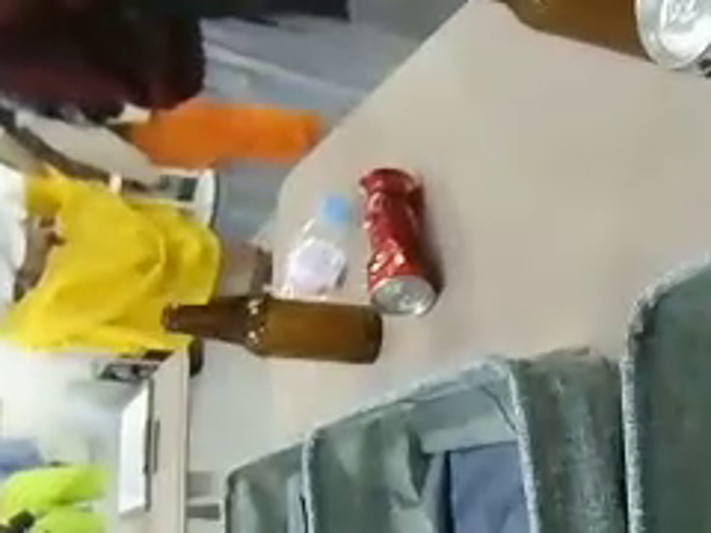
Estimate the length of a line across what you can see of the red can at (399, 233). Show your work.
Physical size ≈ 12.5 cm
Edge pixels: (394, 171), (406, 316)
Apparent size = √((406 − 394)² + (316 − 171)²) = 145 px
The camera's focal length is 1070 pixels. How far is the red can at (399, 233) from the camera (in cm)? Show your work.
Depth = focal length × physical size / apparent size = 1070 × 12.5 / 145 = 92.2 cm
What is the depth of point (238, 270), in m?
2.702
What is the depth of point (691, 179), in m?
0.573
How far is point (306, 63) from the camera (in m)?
2.396
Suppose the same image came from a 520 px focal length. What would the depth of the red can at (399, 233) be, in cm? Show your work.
Depth = focal length × physical size / apparent size = 520 × 12.5 / 145 = 44.8 cm
